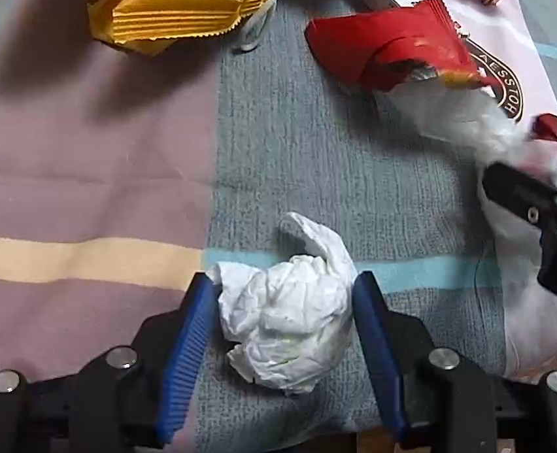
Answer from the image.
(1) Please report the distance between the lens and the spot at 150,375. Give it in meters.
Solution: 0.077 meters
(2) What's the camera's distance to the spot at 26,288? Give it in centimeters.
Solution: 11.5 centimeters
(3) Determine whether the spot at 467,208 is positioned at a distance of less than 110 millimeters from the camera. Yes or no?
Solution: no
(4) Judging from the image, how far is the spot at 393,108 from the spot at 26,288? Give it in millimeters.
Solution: 183 millimeters
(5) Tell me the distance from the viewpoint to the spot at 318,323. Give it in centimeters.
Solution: 11.4 centimeters
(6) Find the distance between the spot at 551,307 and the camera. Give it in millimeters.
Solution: 195 millimeters
